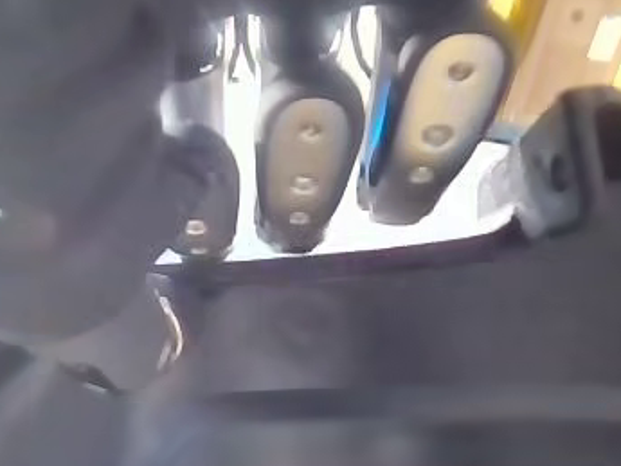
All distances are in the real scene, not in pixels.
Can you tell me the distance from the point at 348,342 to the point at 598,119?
53 millimetres

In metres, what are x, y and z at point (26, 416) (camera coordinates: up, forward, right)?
(-0.034, 0.093, -0.053)

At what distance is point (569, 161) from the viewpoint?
0.089 meters

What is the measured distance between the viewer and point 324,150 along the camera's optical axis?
7.4 centimetres

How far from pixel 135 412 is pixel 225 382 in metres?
0.018

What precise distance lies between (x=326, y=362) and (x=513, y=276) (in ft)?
0.135

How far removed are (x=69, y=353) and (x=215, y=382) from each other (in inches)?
1.65

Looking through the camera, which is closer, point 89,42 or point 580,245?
point 89,42

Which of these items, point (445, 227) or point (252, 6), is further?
point (445, 227)

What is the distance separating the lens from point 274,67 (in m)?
0.064

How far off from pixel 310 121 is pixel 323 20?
2.0cm

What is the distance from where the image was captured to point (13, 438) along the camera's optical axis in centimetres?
9.3

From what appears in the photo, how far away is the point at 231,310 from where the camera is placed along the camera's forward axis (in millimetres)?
98

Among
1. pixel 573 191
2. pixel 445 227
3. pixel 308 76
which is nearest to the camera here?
pixel 308 76

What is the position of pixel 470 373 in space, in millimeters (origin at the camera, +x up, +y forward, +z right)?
(-27, 107, 30)

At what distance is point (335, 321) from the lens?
0.099 metres

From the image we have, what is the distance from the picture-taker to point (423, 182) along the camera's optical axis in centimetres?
8.3

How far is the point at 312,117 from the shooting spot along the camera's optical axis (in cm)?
6.9

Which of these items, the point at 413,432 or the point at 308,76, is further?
the point at 413,432

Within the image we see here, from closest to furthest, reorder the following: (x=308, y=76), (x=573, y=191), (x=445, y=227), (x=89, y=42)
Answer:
(x=89, y=42)
(x=308, y=76)
(x=573, y=191)
(x=445, y=227)

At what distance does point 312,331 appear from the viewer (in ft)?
0.322

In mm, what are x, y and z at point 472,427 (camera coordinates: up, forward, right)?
(-39, 110, 32)

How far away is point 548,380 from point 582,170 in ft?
0.216
